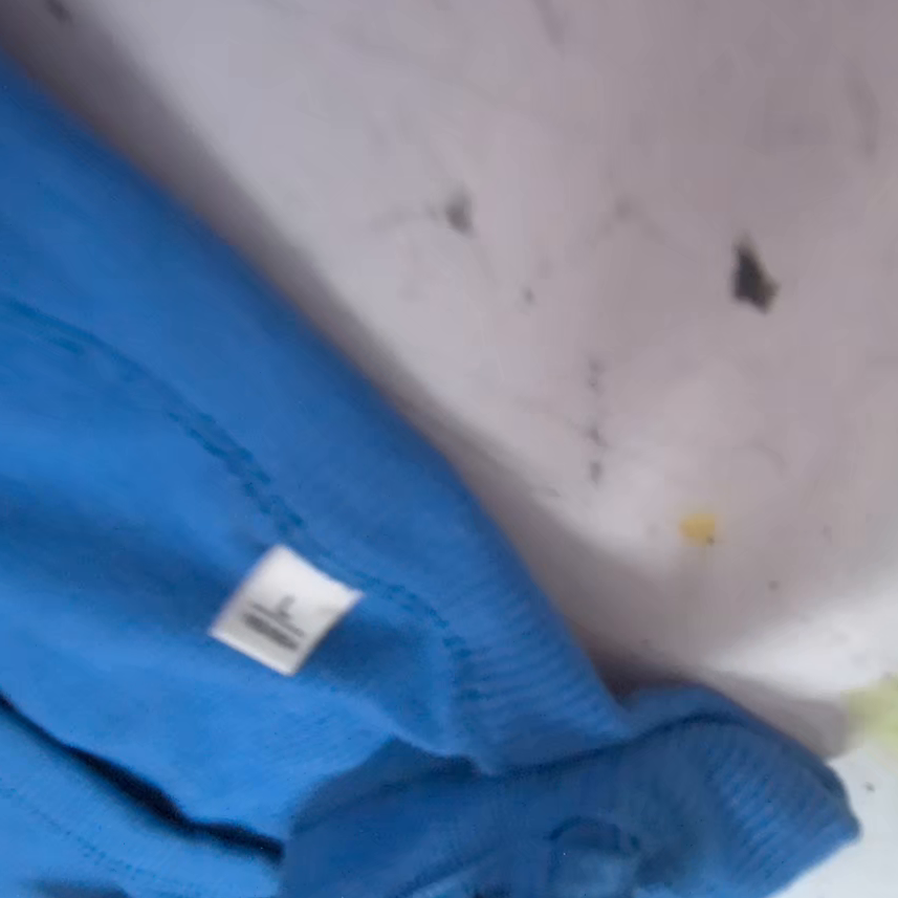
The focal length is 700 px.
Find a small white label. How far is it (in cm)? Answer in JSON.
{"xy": [283, 608], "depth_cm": 9.1}
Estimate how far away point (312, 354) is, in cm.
7.0
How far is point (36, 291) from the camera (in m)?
0.064
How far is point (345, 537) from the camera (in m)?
0.081
